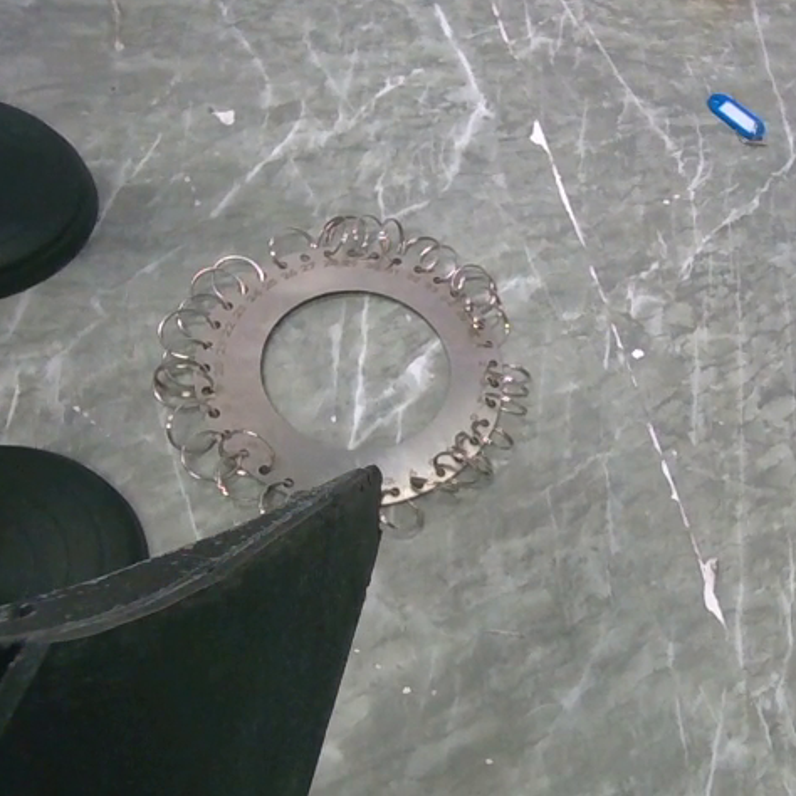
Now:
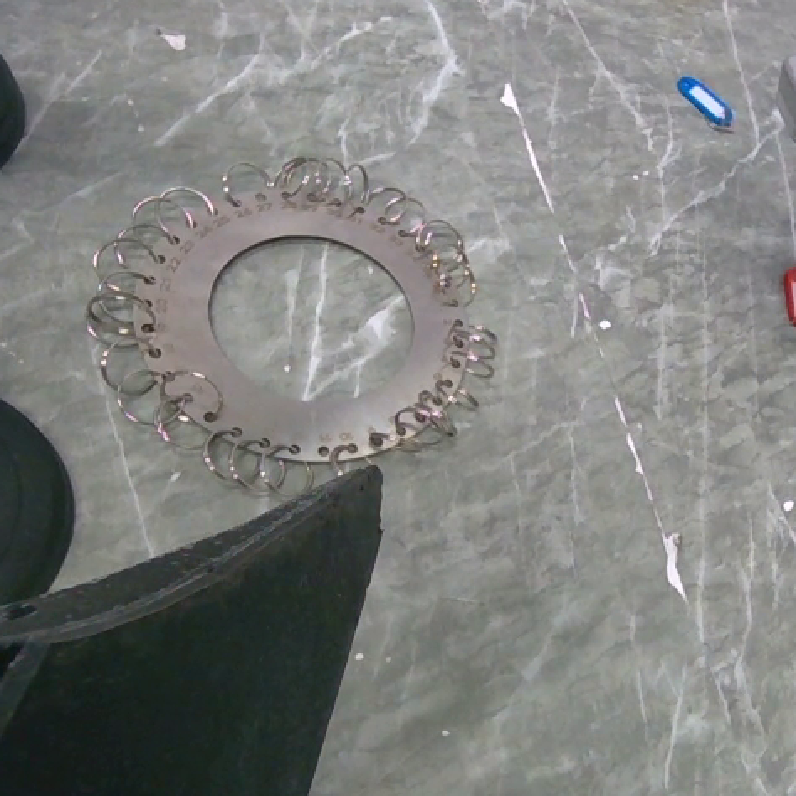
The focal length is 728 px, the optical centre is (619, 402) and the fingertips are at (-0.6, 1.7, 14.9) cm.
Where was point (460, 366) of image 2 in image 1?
[495, 405]
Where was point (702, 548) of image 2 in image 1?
[741, 572]
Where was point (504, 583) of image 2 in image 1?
[543, 615]
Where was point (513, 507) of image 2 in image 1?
[549, 541]
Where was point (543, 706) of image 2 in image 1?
[582, 733]
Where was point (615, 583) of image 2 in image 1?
[652, 611]
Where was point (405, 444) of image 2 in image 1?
[445, 485]
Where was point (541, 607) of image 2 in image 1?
[579, 637]
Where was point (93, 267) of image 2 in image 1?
[158, 337]
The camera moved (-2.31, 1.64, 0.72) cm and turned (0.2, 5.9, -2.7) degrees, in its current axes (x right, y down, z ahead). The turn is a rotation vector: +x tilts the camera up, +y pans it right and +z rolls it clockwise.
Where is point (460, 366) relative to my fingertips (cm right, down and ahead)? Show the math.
Same point in image 1: (495, 405)
Lens distortion: small
Without the rotation = (495, 405) rotated by (-0.2, -5.9, 2.7) degrees = (416, 400)
Disparity in x = 416 - 460 = -44 px
Pixels from centre = 416 - 619 = -203 px
Depth = (focal length * move right - pixels from centre * move ahead) / disparity = (728 * (-2.31) - (-203) * 0.72) / (-44) = (-1681.68 - (-146.16)) / (-44) = -1535.52 / (-44) = 34.9 cm
Right of the camera = (x - centre x) * depth / focal length = (460 - 619) * 34.9 / 728 = -7.6 cm
Down from the camera = (y - centre y) * depth / focal length = (366 - 402) * 34.9 / 728 = -1.7 cm
From the fingertips = (right, down, depth) - fingertips = (-7.6, -1.7, 34.9) - (-0.6, 1.7, 14.9) = (-7.0, -3.4, 20.0) cm
Between the fingers? no
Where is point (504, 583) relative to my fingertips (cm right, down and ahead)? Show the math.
Same point in image 1: (543, 615)
Lens distortion: small
Without the rotation = (543, 615) rotated by (-0.2, -5.9, 2.7) degrees = (456, 616)
Disparity in x = 456 - 504 = -48 px
Pixels from centre = 456 - 619 = -163 px
Depth = (focal length * move right - pixels from centre * move ahead) / disparity = (728 * (-2.31) - (-163) * 0.72) / (-48) = (-1681.68 - (-117.36)) / (-48) = -1564.32 / (-48) = 32.6 cm
Right of the camera = (x - centre x) * depth / focal length = (504 - 619) * 32.6 / 728 = -5.1 cm
Down from the camera = (y - centre y) * depth / focal length = (583 - 402) * 32.6 / 728 = 8.1 cm
From the fingertips = (right, down, depth) - fingertips = (-5.1, 8.1, 32.6) - (-0.6, 1.7, 14.9) = (-4.5, 6.4, 17.7) cm
Between the fingers? no
